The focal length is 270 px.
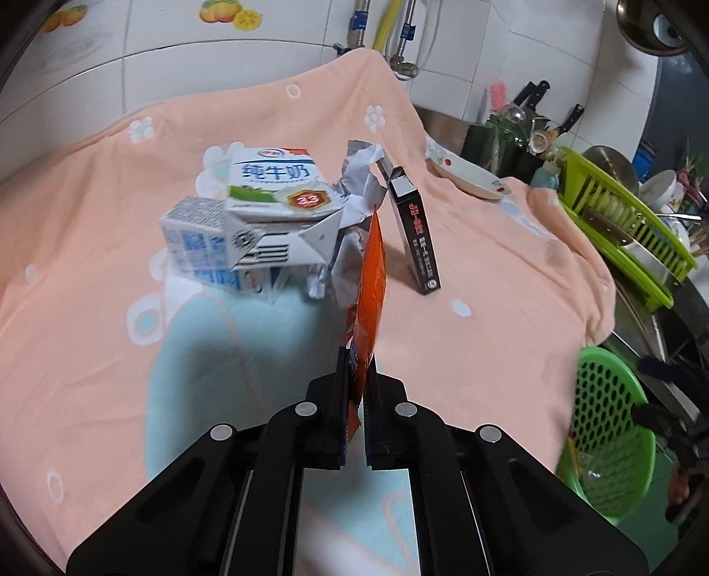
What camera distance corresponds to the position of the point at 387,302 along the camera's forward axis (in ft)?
0.779

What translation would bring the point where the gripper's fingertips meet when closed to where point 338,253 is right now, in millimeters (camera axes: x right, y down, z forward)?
(-11, -56, 48)

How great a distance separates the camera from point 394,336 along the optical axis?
8.38 inches

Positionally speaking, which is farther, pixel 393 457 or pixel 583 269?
pixel 583 269

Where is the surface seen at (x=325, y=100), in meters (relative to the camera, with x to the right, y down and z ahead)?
(-0.048, -0.289, 0.354)

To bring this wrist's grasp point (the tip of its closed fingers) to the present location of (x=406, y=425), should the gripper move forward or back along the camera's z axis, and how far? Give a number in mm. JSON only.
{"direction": "back", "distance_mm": 59}

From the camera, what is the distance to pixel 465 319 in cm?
23.7

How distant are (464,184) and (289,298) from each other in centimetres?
37.9

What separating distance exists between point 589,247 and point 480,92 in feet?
1.507

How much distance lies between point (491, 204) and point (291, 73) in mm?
419

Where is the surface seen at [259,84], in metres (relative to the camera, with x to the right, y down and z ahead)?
(-0.142, -0.298, 0.304)

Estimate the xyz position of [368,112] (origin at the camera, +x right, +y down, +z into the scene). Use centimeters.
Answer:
(2.0, -28.5, 38.3)

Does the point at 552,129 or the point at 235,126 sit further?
the point at 552,129

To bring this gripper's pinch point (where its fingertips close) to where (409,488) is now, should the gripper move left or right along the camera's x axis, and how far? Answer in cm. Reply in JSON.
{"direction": "right", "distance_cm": 3.2}

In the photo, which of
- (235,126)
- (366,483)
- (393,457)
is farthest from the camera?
(235,126)

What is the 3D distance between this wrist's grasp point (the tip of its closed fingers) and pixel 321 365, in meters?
0.063

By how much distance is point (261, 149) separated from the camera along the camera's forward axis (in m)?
0.189

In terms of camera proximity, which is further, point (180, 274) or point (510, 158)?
point (510, 158)

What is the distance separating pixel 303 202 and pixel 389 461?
13.2 cm

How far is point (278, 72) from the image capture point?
0.313 meters

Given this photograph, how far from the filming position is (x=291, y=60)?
0.313 m

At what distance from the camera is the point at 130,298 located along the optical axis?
187 mm

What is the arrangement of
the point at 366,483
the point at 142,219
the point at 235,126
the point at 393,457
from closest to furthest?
the point at 393,457
the point at 366,483
the point at 142,219
the point at 235,126

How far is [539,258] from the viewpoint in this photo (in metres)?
0.337

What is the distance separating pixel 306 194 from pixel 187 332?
138 millimetres

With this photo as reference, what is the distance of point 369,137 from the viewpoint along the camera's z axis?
39.7cm

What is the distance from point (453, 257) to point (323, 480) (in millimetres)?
261
